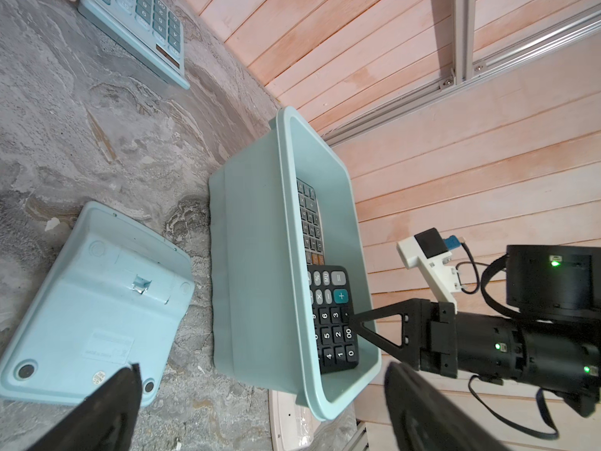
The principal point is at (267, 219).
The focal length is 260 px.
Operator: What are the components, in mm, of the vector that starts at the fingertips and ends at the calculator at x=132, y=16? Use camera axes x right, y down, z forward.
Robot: (-145, -270, 192)
